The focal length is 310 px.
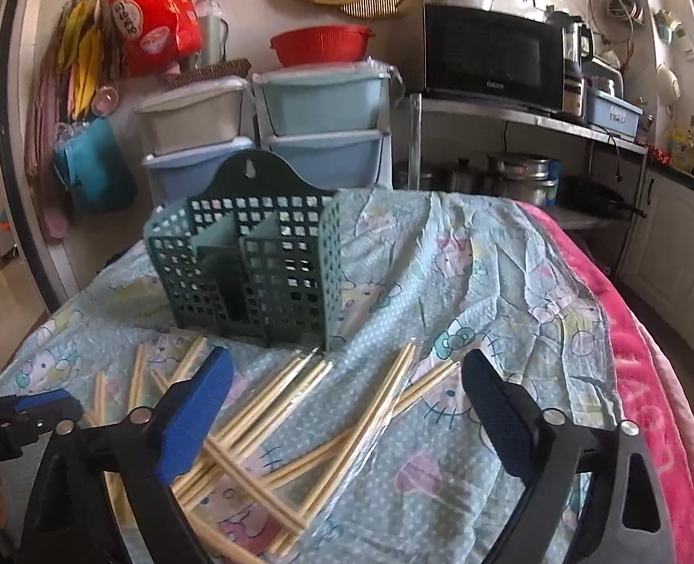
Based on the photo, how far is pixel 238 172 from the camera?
26.6 centimetres

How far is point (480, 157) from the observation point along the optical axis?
107.1cm

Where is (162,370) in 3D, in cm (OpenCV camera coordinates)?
(-17.0, 8.3, 23.9)

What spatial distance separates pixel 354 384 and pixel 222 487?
0.127 metres

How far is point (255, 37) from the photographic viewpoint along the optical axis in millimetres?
776

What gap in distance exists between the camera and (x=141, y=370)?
0.765ft

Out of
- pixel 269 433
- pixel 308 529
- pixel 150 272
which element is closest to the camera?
pixel 308 529

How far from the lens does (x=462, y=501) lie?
0.140 m

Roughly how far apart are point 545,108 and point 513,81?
113 mm

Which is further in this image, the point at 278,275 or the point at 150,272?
the point at 150,272

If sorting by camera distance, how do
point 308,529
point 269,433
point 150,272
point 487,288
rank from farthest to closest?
point 150,272 > point 487,288 > point 269,433 > point 308,529

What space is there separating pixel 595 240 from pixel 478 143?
69.5 centimetres

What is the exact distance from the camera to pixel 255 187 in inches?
10.66

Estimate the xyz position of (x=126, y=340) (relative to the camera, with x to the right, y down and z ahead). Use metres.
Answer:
(-0.240, 0.066, 0.268)

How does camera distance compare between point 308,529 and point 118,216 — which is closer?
point 308,529

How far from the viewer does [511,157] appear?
2.771ft

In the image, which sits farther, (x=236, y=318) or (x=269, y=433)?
(x=236, y=318)

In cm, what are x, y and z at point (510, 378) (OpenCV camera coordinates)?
(13.4, 8.1, 21.8)

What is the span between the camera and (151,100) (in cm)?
58.3

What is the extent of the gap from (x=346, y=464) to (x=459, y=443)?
7.7cm

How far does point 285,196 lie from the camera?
27.0 centimetres

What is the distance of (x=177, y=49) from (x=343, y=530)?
3.592 feet

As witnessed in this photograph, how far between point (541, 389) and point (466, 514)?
124 mm
